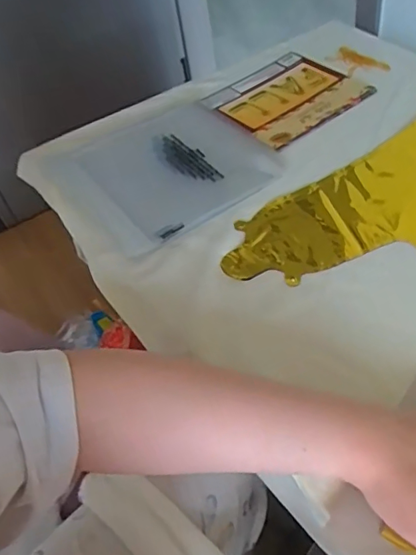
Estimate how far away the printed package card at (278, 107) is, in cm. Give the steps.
Edge pixels: (202, 102), (375, 88)
True size ≈ 24.1 cm
Apparent size = √((375 - 202)² + (102 - 88)²) = 174 px
Focal length ≈ 510 px
Distance from the camera = focal length · true size / apparent size = 510 · 24.1 / 174 = 70.6 cm
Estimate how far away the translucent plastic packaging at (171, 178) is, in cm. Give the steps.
Edge pixels: (93, 223), (252, 135)
True size ≈ 21.8 cm
Apparent size = √((252 - 93)² + (223 - 135)²) = 182 px
Distance from the camera = focal length · true size / apparent size = 510 · 21.8 / 182 = 61.1 cm
